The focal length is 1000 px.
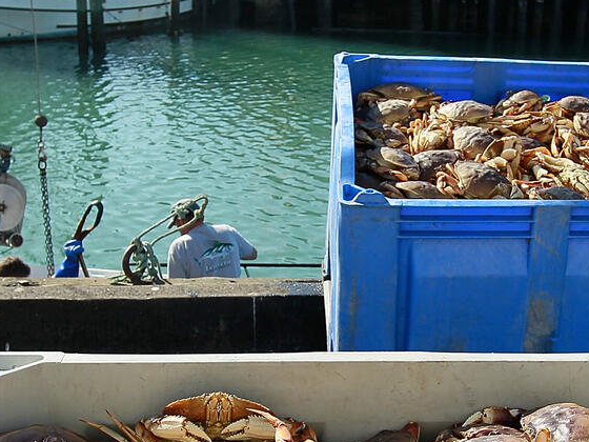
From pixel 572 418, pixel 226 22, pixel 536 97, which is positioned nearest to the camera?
pixel 572 418

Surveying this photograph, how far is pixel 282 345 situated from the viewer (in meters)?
4.88

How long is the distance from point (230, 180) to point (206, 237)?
11.9m

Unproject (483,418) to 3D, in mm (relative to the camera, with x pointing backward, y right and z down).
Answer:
(-2932, 566, 591)

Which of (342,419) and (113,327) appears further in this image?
(113,327)

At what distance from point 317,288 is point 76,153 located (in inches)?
665

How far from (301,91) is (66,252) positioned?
1953cm

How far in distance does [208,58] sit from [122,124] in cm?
902

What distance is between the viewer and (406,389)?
3051 millimetres

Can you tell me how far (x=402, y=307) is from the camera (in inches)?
143

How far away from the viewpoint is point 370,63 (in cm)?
590

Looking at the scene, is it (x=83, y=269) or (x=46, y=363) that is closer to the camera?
(x=46, y=363)

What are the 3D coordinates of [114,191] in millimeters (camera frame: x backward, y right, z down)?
(-18546, -3258, -522)

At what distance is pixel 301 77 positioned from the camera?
29.3m

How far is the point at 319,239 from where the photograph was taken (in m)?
16.2

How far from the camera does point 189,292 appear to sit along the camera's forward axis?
487 cm

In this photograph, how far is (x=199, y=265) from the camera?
6987 millimetres

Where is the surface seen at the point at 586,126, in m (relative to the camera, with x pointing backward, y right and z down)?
(-4.89, 1.44, -0.46)

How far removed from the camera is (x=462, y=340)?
12.0ft

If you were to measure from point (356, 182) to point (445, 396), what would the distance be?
1.54 meters

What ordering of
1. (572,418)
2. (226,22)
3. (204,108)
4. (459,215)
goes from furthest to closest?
(226,22), (204,108), (459,215), (572,418)

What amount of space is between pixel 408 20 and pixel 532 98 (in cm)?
3288
